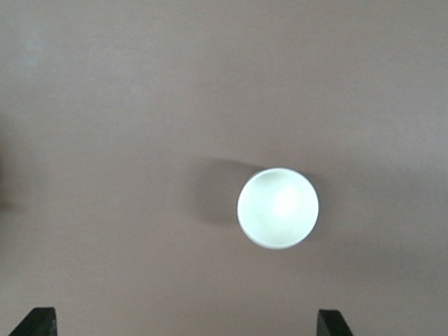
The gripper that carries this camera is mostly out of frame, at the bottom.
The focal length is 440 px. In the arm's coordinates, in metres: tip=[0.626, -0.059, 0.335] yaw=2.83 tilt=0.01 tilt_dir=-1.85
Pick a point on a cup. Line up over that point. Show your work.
Cup: at (278, 209)
Where the gripper would land: (206, 198)
Offset right in the image: about 0.073 m
Offset up in the image: about -0.001 m
Image right, in the arm's axes = (cos(yaw), sin(yaw)) = (cos(2.83), sin(2.83)) = (-0.952, 0.307)
Image up, in the arm's axes = (-sin(yaw), cos(yaw)) = (-0.307, -0.952)
Move = offset right * image right + offset up * image up = 0.073 * (-0.952, 0.307) + (-0.001) * (-0.307, -0.952) = (-0.069, 0.023) m
Goal = tip + move = (0.626, -0.059) + (-0.069, 0.023) = (0.557, -0.036) m
Length of the move = sqrt((-0.069)^2 + 0.023^2) = 0.073 m
Already lined up (within 0.02 m)? 0.073 >= 0.02, so no
